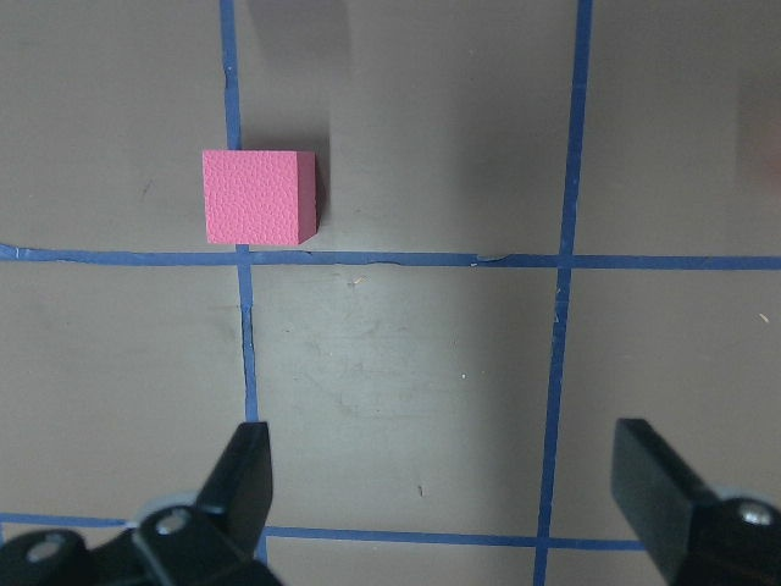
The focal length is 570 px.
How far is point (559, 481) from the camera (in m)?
0.462
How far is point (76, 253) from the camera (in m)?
0.438
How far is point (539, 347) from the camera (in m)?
0.435
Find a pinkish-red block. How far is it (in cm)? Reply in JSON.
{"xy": [259, 192], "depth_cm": 35.7}
